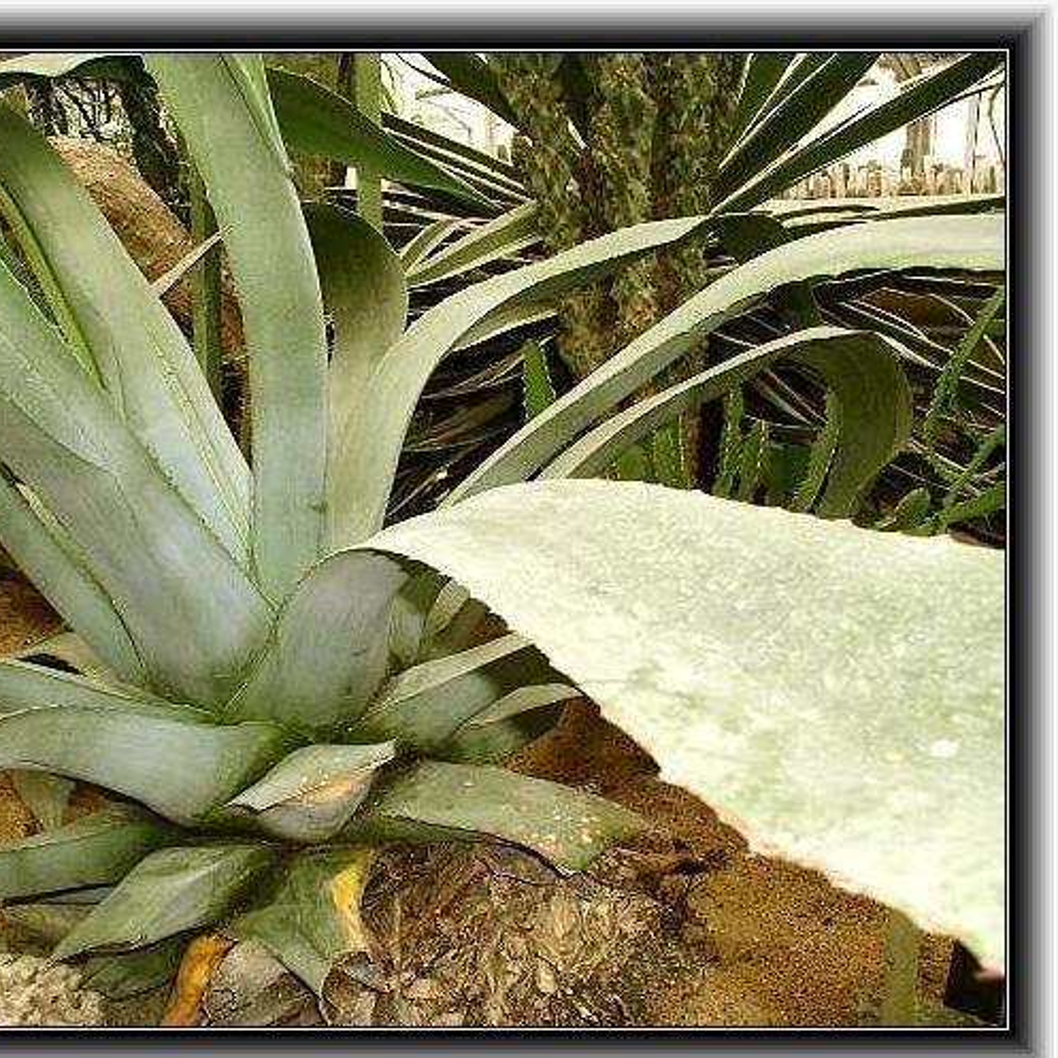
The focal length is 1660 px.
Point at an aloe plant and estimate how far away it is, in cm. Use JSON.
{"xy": [352, 616], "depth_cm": 160.4}
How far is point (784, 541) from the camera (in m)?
1.178
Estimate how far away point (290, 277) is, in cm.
173.9
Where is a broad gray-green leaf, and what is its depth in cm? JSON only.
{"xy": [771, 671], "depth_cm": 107.7}
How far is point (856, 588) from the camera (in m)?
1.120
